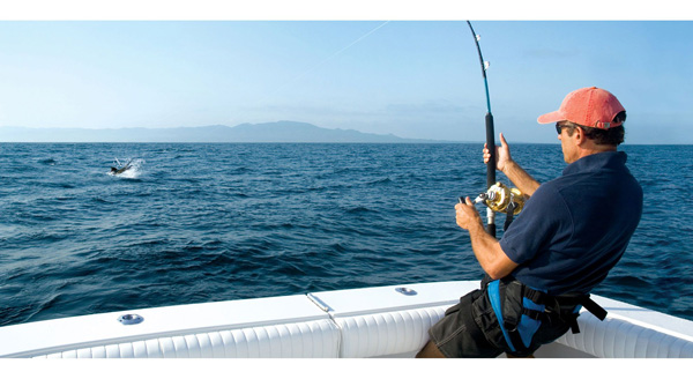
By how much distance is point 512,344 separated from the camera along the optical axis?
2047 millimetres

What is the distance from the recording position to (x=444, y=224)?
9.48 meters

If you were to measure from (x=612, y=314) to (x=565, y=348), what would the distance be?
28 centimetres

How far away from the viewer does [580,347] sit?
2506 mm

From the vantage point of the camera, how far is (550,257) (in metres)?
1.87

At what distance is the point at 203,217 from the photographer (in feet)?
32.7

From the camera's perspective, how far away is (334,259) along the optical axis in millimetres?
7129

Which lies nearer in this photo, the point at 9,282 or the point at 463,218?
the point at 463,218

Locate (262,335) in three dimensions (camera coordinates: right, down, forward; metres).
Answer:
(-0.34, 0.59, 2.12)

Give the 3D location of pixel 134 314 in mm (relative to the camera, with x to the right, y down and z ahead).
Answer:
(-890, 526, 2217)

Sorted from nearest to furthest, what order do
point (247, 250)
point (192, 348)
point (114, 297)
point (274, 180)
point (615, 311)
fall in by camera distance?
point (192, 348)
point (615, 311)
point (114, 297)
point (247, 250)
point (274, 180)

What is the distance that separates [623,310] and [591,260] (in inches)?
37.6

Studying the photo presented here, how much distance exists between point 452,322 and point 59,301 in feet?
15.5

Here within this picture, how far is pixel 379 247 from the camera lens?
7.82m

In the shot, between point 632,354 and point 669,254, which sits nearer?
point 632,354

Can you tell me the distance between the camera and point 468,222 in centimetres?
213

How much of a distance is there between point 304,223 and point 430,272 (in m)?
3.33

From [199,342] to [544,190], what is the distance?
140 cm

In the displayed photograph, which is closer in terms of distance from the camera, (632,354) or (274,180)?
(632,354)

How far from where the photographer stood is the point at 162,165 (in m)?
26.5

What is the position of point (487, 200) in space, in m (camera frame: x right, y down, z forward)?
(0.62, 0.05, 2.31)

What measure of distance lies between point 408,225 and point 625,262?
3.51 metres

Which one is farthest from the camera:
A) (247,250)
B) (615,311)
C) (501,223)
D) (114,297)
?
(501,223)
